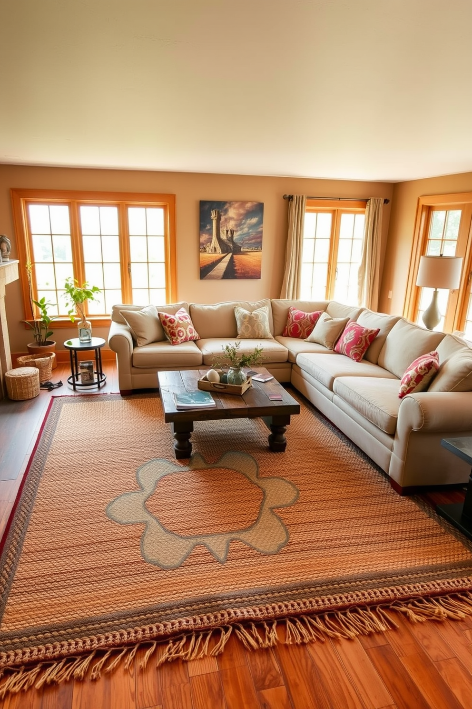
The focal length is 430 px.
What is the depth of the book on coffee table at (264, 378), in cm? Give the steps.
Endpoints: (251, 376), (272, 379)
Physical size ≈ 18.5 cm
Size in the image = √((272 - 251)² + (379 - 376)²) = 21 px
Distance = focal length × physical size / size in the image = 430 × 18.5 / 21 = 378.8 cm
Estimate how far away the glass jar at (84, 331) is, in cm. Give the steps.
Endpoints: (81, 320), (83, 342)
Physical size ≈ 23.7 cm
Size in the image = √((83 - 81)² + (342 - 320)²) = 22 px
Distance = focal length × physical size / size in the image = 430 × 23.7 / 22 = 463.2 cm
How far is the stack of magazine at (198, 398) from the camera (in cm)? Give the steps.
Endpoints: (175, 402), (214, 399)
Physical size ≈ 29.1 cm
Size in the image = √((214 - 175)² + (402 - 399)²) = 39 px
Distance = focal length × physical size / size in the image = 430 × 29.1 / 39 = 320.8 cm
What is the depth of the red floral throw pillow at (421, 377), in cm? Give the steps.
Endpoints: (433, 351), (401, 399)
Physical size ≈ 40.9 cm
Size in the image = √((433 - 401)² + (399 - 351)²) = 58 px
Distance = focal length × physical size / size in the image = 430 × 40.9 / 58 = 303.2 cm
